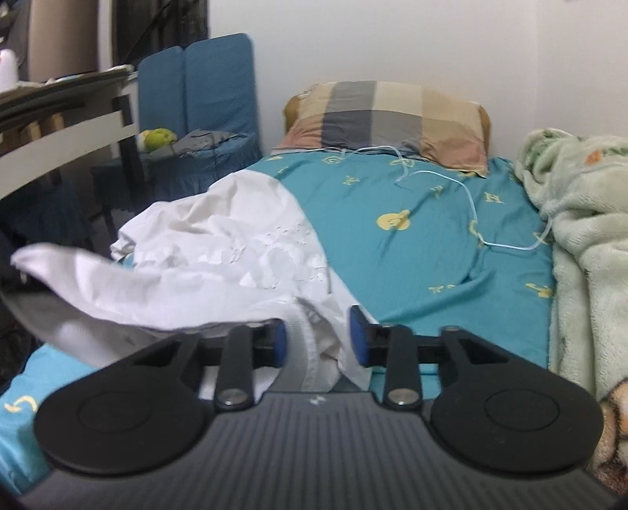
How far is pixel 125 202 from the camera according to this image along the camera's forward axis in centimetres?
108.3

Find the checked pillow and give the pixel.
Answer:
(389, 117)

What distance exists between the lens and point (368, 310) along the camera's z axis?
306 mm

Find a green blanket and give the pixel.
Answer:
[589, 234]

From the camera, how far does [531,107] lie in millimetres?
945

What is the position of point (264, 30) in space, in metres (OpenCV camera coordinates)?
(-0.254, -0.987, 1.078)

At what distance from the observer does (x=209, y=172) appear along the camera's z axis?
3.351 ft

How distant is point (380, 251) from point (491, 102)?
1.068m

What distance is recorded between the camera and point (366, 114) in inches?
36.72

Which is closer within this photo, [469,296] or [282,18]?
[469,296]

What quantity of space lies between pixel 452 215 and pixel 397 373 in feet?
1.747

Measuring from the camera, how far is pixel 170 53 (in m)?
1.097

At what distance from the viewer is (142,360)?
0.067 meters

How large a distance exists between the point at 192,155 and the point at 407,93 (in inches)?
32.21

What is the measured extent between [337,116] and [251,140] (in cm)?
45.2

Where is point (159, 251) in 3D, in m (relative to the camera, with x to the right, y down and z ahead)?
(-0.197, 0.010, 0.323)

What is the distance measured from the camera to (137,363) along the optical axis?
0.065 metres

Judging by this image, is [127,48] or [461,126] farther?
[127,48]

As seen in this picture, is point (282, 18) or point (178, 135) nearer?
point (282, 18)
